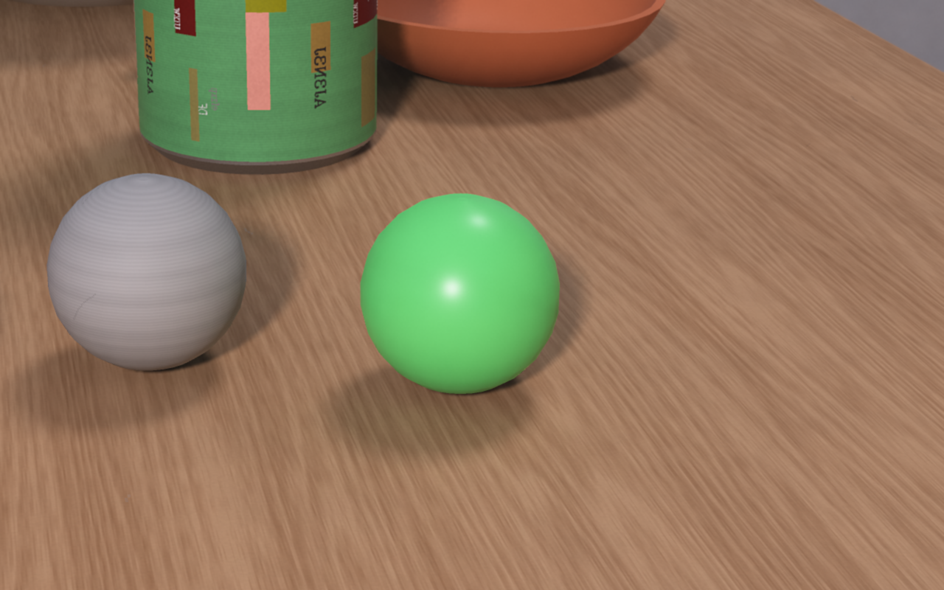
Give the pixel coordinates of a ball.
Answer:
[459,293]

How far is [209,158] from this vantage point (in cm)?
48.1

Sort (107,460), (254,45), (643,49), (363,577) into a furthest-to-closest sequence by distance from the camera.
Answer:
(643,49) → (254,45) → (107,460) → (363,577)

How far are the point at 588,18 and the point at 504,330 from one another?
0.28 meters

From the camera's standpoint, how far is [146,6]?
477 millimetres

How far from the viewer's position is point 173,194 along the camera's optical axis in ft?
1.17

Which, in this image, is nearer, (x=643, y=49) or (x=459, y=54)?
(x=459, y=54)

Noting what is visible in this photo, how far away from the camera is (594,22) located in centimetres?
60.6

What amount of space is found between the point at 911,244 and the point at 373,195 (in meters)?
0.14

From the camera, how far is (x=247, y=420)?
0.35 meters

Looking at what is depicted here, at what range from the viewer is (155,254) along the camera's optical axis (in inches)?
13.74

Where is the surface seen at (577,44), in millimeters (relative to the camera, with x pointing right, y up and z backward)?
(32, 75, -541)

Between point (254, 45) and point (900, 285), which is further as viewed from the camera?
point (254, 45)

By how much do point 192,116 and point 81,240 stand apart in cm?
13.1

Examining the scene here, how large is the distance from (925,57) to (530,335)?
278.6cm

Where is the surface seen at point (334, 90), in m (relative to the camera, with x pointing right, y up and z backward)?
(-0.036, 0.054, -0.482)

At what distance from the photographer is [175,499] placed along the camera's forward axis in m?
0.32

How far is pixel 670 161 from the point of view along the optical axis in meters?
0.51
